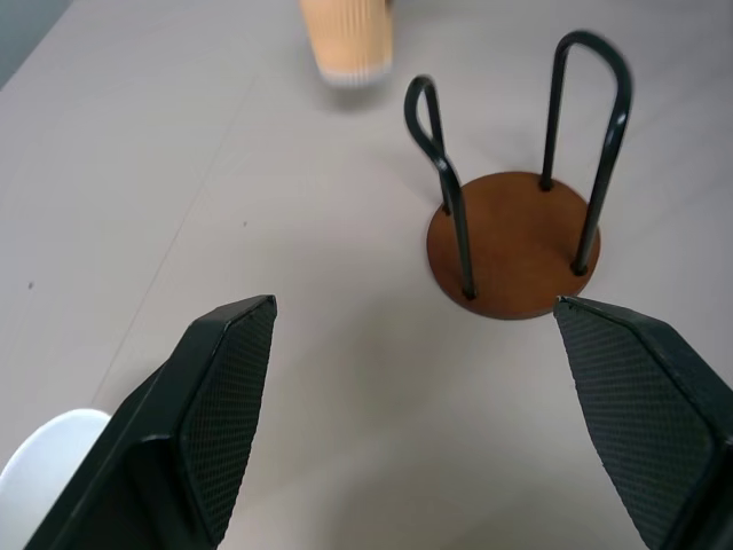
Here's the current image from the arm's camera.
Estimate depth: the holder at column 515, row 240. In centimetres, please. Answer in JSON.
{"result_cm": 28.0}

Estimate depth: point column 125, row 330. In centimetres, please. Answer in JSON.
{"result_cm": 35.1}

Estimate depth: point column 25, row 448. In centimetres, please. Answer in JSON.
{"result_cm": 22.3}

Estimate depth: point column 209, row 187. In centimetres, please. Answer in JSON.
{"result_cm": 39.0}

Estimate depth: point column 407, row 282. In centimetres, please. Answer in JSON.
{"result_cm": 29.9}

